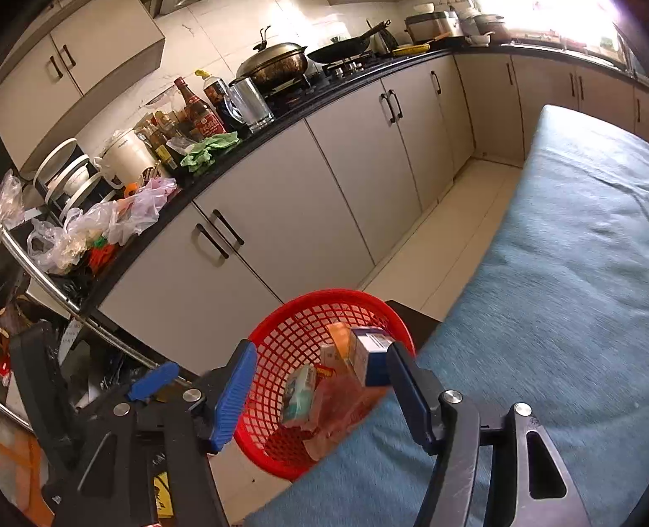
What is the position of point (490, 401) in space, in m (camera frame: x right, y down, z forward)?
(0.088, 0.070, 0.099)

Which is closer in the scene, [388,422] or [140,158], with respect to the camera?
[388,422]

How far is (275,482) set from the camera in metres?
0.665

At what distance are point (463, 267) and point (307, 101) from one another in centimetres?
85.2

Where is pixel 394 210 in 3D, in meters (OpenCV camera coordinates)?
(0.295, -0.226, 1.049)

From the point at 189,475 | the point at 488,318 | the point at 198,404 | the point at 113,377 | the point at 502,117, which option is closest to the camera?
the point at 189,475

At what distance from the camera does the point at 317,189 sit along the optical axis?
780mm

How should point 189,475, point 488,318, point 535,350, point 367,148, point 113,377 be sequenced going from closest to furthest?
point 189,475, point 535,350, point 488,318, point 113,377, point 367,148

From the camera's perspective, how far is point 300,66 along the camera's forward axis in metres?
0.773

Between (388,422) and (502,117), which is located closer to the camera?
(388,422)

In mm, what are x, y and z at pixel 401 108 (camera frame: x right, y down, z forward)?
(312, -631, 872)

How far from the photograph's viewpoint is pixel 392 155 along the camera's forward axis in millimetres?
932

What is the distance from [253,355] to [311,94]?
0.834 metres

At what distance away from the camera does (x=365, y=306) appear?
267 mm

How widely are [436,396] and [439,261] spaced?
1.063m

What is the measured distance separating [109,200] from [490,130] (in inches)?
76.23

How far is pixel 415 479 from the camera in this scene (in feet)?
0.290

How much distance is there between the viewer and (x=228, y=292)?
2.331ft

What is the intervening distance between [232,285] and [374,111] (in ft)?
2.506

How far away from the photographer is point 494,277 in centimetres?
14.5

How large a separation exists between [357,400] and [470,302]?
0.524 ft

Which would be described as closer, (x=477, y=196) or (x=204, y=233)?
(x=204, y=233)

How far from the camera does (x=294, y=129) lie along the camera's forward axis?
0.657 m
